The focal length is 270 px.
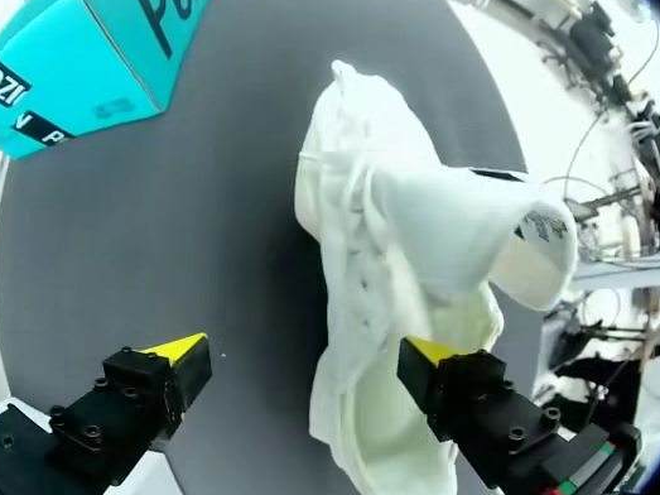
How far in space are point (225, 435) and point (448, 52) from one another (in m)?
0.483

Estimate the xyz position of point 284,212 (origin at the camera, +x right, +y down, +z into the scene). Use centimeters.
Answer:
(-3.4, -2.6, 19.7)

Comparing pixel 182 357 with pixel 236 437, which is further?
pixel 236 437

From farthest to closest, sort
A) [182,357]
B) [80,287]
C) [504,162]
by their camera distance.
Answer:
[504,162]
[80,287]
[182,357]

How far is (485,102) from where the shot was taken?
9.84 inches

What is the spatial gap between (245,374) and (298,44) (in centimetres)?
31.3

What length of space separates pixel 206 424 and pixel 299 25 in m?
0.409

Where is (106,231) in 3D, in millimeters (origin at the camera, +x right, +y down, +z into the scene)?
(-193, -12, 171)

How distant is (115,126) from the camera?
18.1cm

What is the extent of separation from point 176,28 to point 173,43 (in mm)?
19

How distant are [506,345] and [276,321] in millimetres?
227

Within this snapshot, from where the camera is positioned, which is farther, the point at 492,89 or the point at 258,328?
the point at 492,89

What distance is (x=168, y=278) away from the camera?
177 millimetres

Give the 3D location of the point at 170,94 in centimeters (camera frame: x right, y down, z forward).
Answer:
(-15.0, -14.8, 19.1)

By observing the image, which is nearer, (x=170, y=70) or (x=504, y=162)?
(x=170, y=70)

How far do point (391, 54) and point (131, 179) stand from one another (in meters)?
0.296

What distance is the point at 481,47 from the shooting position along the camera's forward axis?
273 mm

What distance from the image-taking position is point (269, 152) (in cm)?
20.1

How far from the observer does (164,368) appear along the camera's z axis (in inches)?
2.49

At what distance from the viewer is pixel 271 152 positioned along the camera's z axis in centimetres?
20.1

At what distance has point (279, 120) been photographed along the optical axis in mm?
205

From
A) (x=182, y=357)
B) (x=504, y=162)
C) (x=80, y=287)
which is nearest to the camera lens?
(x=182, y=357)

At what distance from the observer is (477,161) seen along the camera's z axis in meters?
0.233
